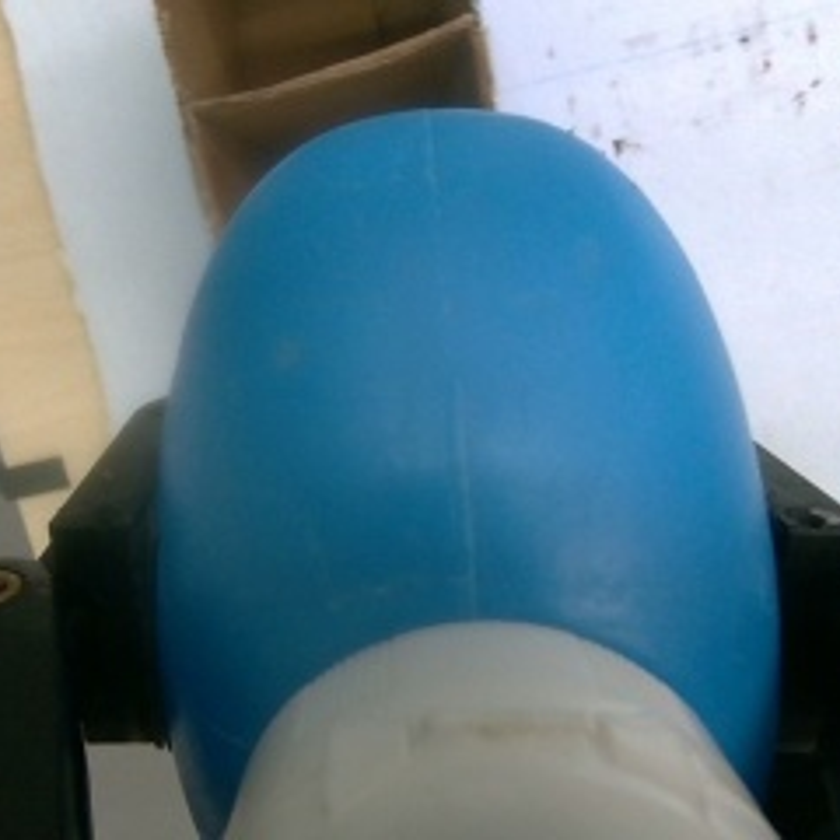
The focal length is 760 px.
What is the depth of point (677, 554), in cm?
6.7
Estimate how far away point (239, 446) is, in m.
0.072
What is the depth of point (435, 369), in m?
0.068
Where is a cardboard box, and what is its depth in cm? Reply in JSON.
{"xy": [341, 82], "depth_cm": 23.8}
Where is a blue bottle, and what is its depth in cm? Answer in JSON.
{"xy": [460, 435], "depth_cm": 6.6}
